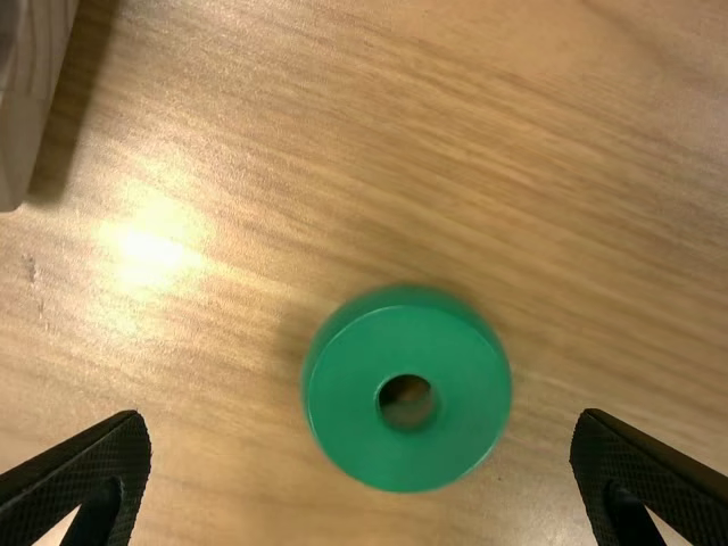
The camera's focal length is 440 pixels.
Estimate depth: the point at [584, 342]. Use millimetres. 133 millimetres
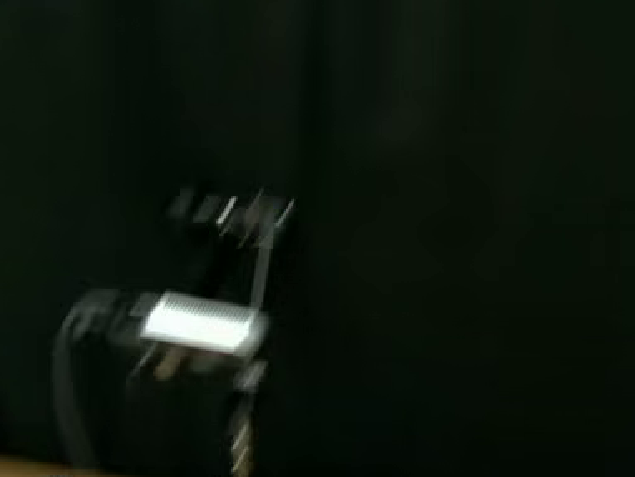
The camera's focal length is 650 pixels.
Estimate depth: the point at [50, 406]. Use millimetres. 799 millimetres
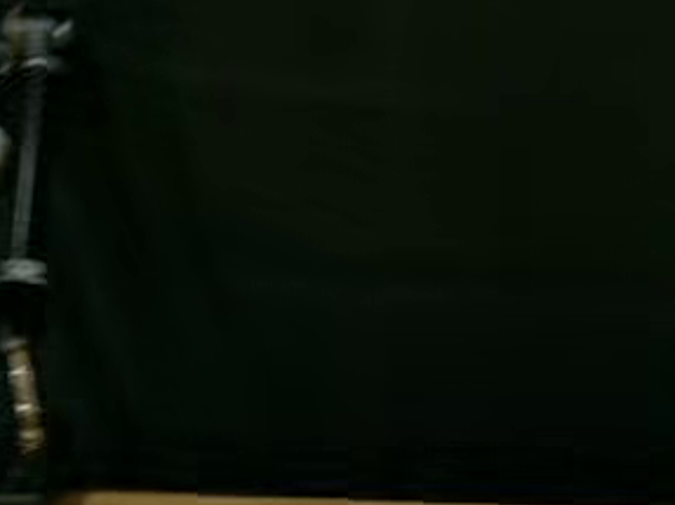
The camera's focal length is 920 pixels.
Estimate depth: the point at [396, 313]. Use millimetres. 655 millimetres
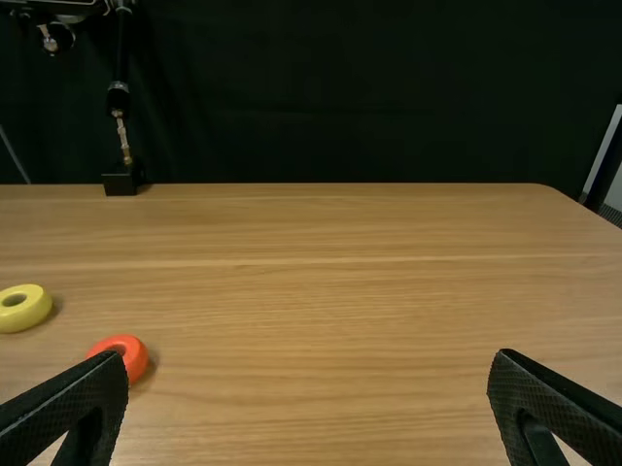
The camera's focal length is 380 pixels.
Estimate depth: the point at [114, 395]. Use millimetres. 90 millimetres
